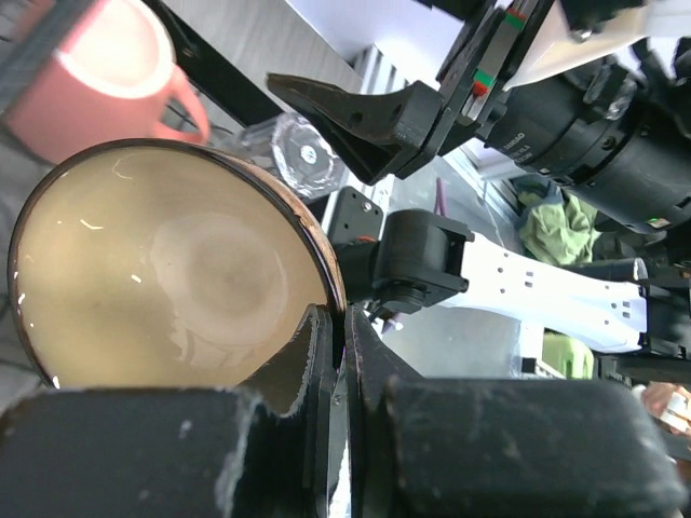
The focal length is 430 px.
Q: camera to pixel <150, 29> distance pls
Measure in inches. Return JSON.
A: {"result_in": 8.7}
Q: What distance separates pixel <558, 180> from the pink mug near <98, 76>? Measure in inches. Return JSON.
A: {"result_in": 9.0}
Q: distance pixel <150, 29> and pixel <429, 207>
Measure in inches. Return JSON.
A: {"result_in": 17.7}
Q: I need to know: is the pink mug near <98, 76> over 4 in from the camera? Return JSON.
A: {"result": true}
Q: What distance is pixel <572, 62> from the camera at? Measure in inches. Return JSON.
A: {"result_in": 5.2}
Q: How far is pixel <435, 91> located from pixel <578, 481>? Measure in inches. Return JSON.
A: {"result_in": 5.5}
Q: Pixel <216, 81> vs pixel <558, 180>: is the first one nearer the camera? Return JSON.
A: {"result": false}
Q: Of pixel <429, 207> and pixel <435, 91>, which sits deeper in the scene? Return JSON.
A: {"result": "pixel <429, 207>"}
